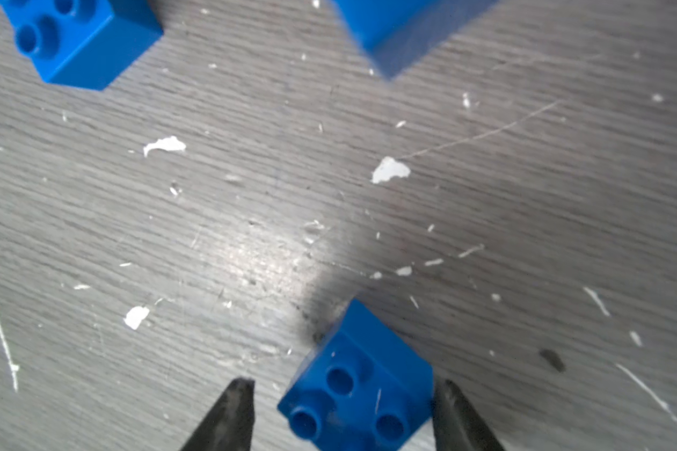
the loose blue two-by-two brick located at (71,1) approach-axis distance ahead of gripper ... 4.7 cm
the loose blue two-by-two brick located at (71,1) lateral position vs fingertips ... left 8.0 cm
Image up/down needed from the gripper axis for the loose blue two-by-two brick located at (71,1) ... up
